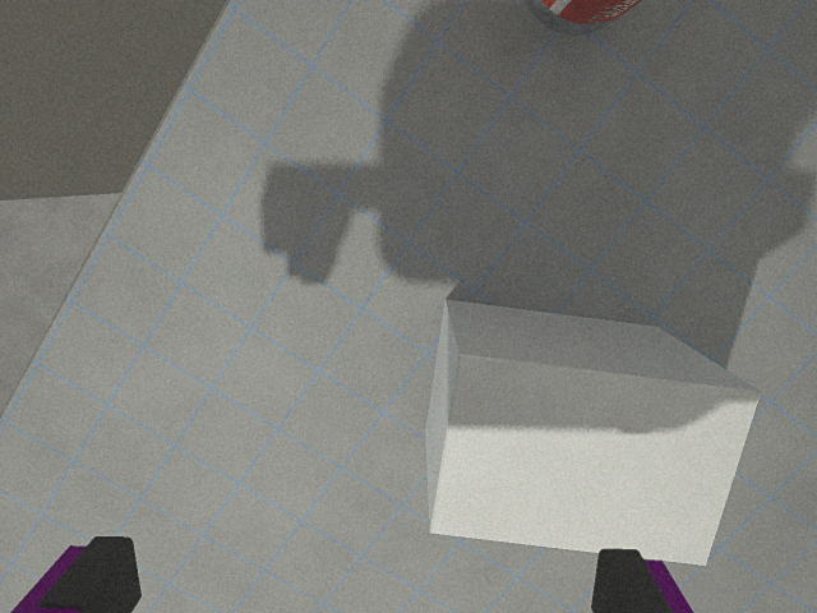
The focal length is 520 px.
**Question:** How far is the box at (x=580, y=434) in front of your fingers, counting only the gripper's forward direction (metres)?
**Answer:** approx. 0.048 m

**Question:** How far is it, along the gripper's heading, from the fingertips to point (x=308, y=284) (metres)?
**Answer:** approx. 0.121 m

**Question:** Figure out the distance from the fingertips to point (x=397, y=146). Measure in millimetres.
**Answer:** approx. 156 mm

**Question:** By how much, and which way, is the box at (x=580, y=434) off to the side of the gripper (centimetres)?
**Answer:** 6.3 cm to the right

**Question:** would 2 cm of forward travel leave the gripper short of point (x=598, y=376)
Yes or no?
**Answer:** yes

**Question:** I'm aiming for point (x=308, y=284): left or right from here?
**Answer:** left

